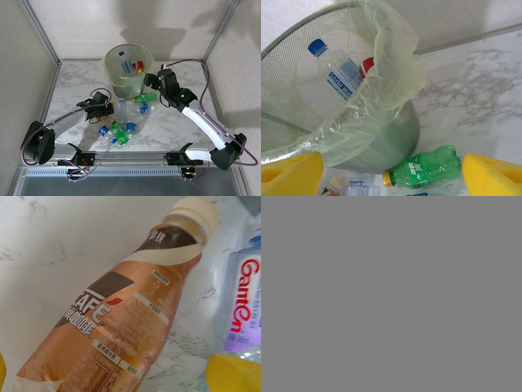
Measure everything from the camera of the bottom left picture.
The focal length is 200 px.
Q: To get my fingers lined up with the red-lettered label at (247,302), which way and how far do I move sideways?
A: right: 9.1 centimetres
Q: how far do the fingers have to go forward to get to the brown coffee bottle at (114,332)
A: 0.6 centimetres
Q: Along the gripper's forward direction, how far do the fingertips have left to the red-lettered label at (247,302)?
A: 4.4 centimetres
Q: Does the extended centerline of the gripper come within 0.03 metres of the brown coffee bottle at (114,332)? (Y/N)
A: Y
